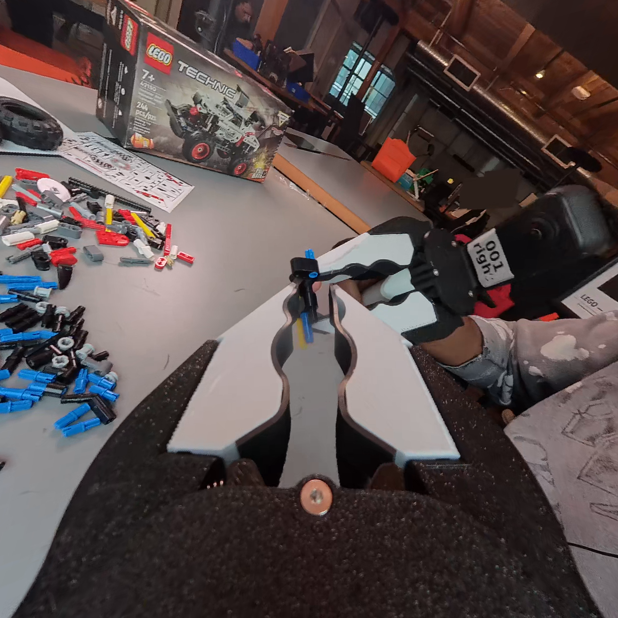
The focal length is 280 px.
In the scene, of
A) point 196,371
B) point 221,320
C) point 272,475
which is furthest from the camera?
point 221,320

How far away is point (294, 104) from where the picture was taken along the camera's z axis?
341.5 centimetres

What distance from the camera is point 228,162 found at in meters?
0.51

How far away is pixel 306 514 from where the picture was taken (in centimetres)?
5.0

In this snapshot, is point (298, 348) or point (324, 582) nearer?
point (324, 582)

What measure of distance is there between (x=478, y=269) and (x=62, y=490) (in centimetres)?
29.9

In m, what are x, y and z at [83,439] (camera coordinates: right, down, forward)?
(-0.122, 0.071, 0.153)

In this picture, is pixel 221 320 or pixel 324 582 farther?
pixel 221 320

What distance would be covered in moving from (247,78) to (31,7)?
1.91 metres

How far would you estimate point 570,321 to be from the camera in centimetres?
33.4

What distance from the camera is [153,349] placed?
0.21 m

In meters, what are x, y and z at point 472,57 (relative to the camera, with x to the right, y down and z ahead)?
(2.863, -4.379, 4.954)

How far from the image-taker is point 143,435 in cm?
6.6

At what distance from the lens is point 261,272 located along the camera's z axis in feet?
1.18

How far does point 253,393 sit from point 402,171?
9.808 ft

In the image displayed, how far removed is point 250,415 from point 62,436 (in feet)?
0.48

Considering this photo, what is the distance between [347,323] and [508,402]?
1.290 feet

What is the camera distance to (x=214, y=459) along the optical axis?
0.06 meters

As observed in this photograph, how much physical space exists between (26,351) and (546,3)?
482.1 centimetres

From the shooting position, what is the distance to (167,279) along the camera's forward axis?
0.27 meters

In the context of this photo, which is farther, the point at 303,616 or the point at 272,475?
the point at 272,475

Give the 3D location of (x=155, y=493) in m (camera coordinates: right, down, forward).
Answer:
(-0.030, 0.037, 0.055)

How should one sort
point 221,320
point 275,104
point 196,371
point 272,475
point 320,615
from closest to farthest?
point 320,615, point 196,371, point 272,475, point 221,320, point 275,104
